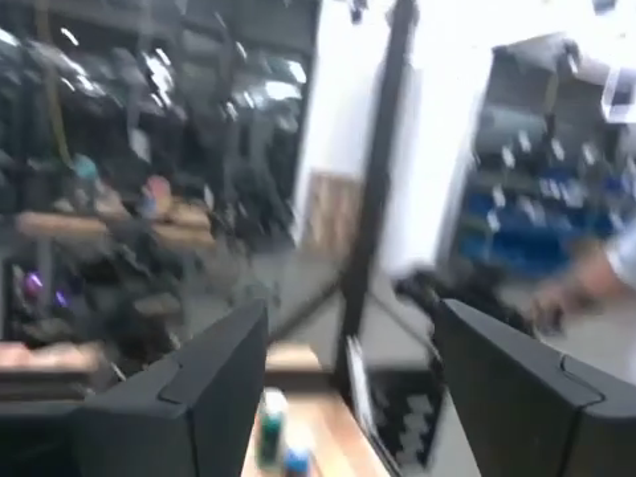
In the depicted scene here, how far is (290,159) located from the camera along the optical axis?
14.943 ft

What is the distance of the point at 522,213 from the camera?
173.79 inches

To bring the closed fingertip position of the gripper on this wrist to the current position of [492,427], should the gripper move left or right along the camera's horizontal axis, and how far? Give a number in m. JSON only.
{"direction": "right", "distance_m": 0.021}

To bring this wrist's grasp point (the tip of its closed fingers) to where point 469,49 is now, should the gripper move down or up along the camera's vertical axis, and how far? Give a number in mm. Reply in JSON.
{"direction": "up", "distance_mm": 1593}

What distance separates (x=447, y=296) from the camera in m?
0.877

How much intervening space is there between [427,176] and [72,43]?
3.501 m

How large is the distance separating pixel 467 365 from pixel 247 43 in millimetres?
4671

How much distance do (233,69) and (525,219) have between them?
3.312 meters

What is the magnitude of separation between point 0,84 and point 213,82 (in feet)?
5.895

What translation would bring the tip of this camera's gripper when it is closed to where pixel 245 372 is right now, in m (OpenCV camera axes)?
(-0.024, 0.005, -0.029)

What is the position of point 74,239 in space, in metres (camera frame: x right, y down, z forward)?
(-0.965, 0.003, 1.699)

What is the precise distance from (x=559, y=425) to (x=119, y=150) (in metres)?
4.457

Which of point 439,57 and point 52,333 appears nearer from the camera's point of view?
point 52,333

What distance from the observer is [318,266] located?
14.970ft

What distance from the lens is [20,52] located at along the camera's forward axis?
369.1 centimetres

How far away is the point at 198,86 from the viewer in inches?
160.10

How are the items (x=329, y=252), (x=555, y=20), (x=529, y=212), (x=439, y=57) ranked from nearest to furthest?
(x=555, y=20), (x=439, y=57), (x=529, y=212), (x=329, y=252)

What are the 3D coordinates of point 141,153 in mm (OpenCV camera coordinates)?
(-1592, -768, 3868)

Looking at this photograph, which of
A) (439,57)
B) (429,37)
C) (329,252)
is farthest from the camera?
(329,252)

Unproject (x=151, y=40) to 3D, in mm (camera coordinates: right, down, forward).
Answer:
(-1511, -1799, 3900)

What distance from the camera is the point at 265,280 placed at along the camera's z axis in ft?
12.428

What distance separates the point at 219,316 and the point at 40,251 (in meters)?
1.396

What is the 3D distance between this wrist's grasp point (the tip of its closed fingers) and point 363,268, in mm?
635

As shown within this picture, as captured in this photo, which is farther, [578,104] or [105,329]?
[578,104]

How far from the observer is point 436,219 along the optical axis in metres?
4.457

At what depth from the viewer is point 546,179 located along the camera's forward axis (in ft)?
14.217

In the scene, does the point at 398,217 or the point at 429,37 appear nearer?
the point at 429,37
